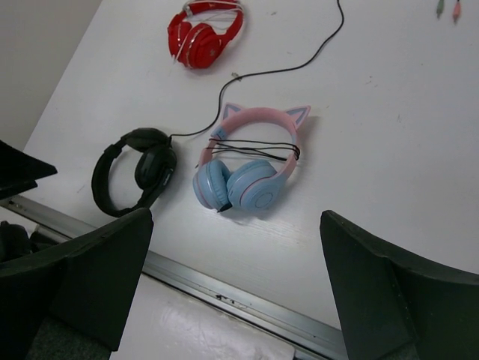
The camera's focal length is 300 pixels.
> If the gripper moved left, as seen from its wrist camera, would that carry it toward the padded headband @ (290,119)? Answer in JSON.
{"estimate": "no"}
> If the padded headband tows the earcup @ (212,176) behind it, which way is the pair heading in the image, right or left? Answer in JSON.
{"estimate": "right"}
